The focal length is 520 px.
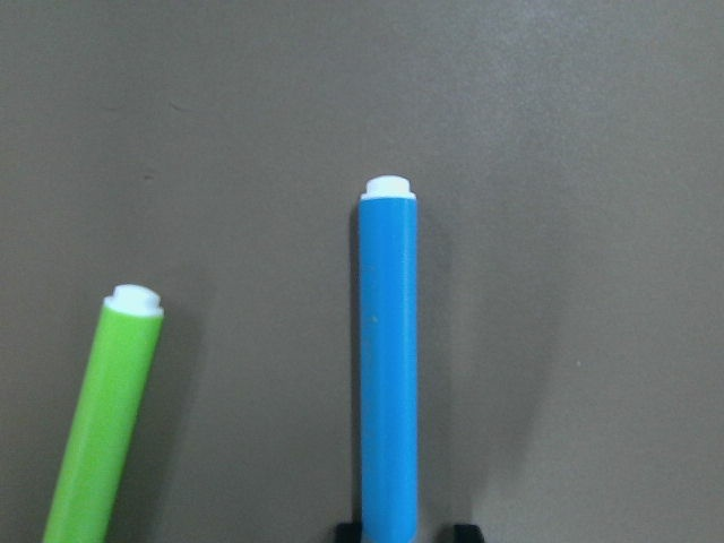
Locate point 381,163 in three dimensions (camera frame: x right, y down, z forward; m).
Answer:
(0.005, -0.030, 0.146)

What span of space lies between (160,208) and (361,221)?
0.056 m

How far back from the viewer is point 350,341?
14.7 cm

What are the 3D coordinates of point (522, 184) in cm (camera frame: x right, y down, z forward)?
(4.5, -2.4, 14.8)

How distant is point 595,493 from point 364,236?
0.101 metres

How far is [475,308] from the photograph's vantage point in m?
0.148

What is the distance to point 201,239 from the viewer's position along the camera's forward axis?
0.145 meters

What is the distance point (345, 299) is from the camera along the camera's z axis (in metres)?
0.147

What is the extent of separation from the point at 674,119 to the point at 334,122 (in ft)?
0.318

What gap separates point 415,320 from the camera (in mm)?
139

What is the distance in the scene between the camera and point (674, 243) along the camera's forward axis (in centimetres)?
15.0

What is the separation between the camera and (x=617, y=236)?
0.489 feet

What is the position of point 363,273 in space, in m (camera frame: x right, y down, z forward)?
(0.000, 0.001, 0.137)

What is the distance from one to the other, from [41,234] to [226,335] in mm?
58

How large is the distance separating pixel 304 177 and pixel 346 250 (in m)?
0.024

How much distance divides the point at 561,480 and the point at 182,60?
16.0cm

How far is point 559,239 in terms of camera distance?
5.85 inches

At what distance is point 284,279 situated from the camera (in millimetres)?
146
